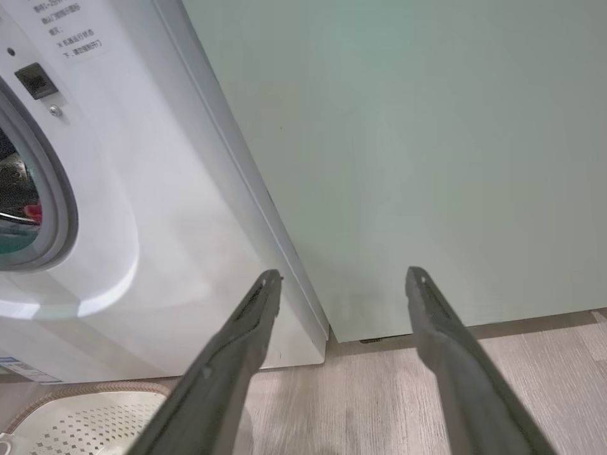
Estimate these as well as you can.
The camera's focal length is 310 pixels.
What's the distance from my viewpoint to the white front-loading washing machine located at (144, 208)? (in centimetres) 29.3 cm.
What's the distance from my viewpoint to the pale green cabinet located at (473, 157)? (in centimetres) 23.5 cm.
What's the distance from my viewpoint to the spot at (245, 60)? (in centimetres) 20.5 cm.
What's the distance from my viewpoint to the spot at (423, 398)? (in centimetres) 43.1 cm.
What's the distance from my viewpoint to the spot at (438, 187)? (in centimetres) 25.7 cm.
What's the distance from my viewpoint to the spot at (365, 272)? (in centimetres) 33.8 cm.
